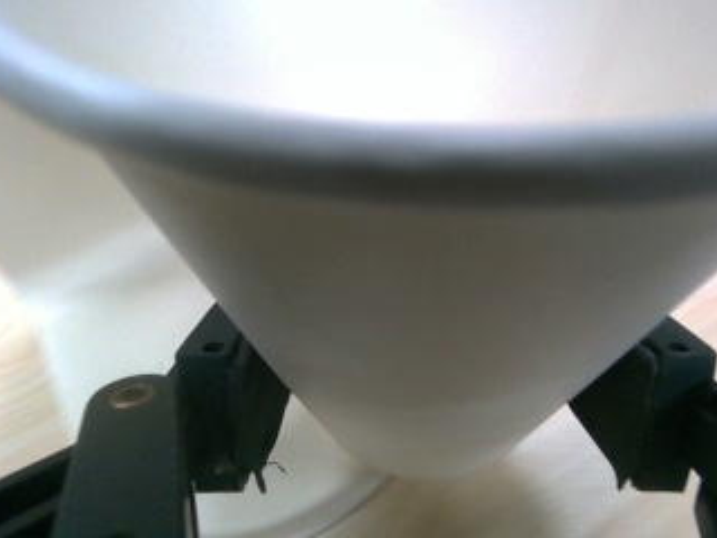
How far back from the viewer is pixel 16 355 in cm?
18.3

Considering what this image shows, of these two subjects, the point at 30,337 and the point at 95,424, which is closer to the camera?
the point at 95,424

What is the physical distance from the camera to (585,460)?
0.404ft

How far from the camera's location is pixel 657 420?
71 millimetres

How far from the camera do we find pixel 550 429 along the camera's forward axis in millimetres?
131

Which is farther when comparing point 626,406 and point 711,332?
point 711,332

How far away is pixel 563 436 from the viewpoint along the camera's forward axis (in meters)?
0.128

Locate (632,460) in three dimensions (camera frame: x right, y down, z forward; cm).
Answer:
(4.3, 3.0, 7.4)

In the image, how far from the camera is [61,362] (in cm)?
17.7

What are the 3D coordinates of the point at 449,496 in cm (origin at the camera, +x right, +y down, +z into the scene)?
(2.3, 5.8, 12.3)

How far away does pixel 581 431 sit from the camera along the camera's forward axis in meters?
0.130

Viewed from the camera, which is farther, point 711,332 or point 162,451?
point 711,332

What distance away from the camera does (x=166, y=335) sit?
0.588ft

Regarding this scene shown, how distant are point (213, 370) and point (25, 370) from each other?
14.3cm

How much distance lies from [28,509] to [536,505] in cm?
10.5

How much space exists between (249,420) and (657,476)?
0.064 metres

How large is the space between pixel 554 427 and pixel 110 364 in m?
0.147
